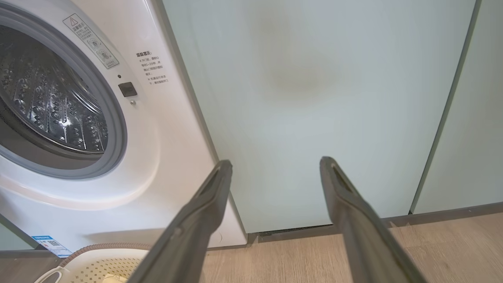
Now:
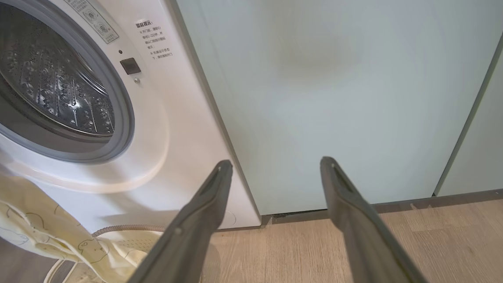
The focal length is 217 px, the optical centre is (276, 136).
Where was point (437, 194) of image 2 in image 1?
[413, 212]
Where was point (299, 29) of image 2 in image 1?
[282, 63]
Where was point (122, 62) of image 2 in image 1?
[120, 85]
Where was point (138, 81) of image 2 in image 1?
[133, 103]
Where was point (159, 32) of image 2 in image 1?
[157, 61]
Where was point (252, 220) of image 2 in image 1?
[238, 239]
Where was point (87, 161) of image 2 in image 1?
[76, 177]
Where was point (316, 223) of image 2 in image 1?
[301, 241]
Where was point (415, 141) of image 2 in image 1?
[389, 162]
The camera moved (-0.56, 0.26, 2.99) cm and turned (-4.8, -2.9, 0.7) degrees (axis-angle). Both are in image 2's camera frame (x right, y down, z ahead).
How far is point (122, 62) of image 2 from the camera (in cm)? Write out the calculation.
In image 1: (120, 85)
Lens distortion: small
Corrected for the turn = (120, 85) rotated by (4.8, 2.9, -0.7) degrees = (132, 69)
Parallax in x = 132 - 122 = 10 px
Pixels from centre = 132 - 276 = -144 px
Depth = (focal length · move right - pixels from centre · move ahead) / parallax = (217 · (-0.56) - (-144) · 2.99) / 10 = (-121.52 - (-430.56)) / 10 = 309.04 / 10 = 30.9 cm
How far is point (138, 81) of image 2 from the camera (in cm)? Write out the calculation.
In image 1: (133, 103)
Lens distortion: small
Corrected for the turn = (133, 103) rotated by (4.8, 2.9, -0.7) degrees = (146, 87)
Parallax in x = 146 - 138 = 8 px, too small to triangulate
Estimated depth ≈ 32.7 cm
